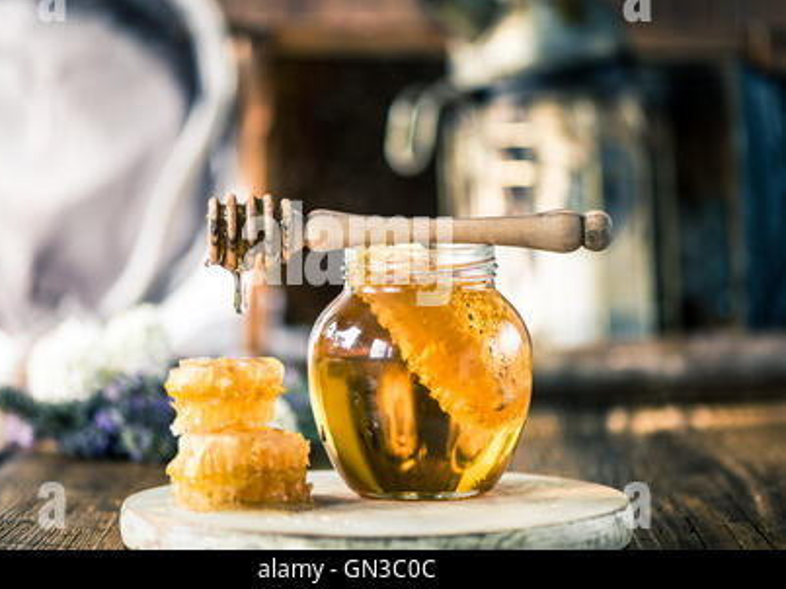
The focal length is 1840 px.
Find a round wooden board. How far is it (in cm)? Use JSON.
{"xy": [391, 521], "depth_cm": 69.8}
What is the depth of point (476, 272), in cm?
76.3
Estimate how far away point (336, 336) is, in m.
0.753
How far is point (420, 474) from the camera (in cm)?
74.9
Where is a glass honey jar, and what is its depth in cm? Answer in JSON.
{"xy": [420, 373], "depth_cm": 73.7}
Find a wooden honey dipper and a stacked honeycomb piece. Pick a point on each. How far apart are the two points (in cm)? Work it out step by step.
Wooden honey dipper: at (387, 231), depth ≈ 74.5 cm
Stacked honeycomb piece: at (233, 437), depth ≈ 73.2 cm
Offset across the image ≈ 10.3 cm
Depth offset = 74.5 - 73.2 = 1.3 cm
Total distance = √(offset across the image² + depth offset²) = √(10.3² + 1.3²) = 10.4 cm
